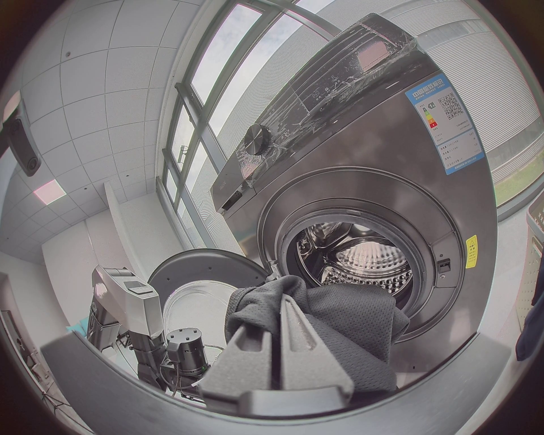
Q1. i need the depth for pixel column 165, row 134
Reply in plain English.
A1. Close to 7.1 ft.

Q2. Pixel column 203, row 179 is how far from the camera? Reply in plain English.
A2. It's roughly 6.6 ft from the lens.

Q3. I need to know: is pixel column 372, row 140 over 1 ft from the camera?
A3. nope

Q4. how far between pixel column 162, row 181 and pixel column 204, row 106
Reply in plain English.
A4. They're about 9.0 ft apart.

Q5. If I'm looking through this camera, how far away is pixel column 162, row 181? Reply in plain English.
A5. That's 10.5 ft.

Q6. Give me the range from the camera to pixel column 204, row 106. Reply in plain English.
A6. That's 4.5 ft.

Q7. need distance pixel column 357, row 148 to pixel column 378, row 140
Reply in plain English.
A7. roughly 0.1 ft

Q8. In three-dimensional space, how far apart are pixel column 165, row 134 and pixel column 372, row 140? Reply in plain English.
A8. roughly 10.7 ft

